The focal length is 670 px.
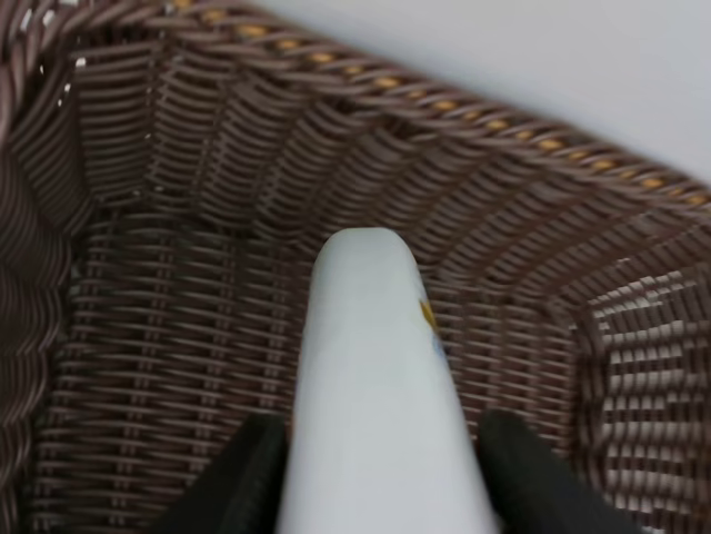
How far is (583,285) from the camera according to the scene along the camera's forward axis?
31.8cm

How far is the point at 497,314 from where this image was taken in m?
0.325

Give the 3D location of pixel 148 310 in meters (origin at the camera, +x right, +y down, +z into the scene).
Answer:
(-0.078, 0.018, 0.257)

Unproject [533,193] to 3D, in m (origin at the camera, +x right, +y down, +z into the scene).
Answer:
(0.066, -0.026, 0.251)

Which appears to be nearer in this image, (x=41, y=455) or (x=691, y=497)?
(x=41, y=455)

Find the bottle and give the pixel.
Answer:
[372, 378]

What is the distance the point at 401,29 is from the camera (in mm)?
206

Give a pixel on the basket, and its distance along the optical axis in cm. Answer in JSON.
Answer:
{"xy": [167, 333], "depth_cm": 25.9}

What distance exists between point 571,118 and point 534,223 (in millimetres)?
48

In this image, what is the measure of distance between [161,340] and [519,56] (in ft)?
0.533

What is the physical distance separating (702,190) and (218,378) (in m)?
0.199

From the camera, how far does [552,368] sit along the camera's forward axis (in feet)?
1.084

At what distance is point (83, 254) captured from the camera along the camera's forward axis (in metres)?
0.249

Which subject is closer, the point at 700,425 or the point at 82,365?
the point at 82,365

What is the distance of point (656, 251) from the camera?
286mm

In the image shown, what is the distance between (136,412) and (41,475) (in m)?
0.037

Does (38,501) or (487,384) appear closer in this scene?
(38,501)

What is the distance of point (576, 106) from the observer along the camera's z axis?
23.0 cm

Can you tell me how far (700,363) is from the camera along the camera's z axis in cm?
29.3
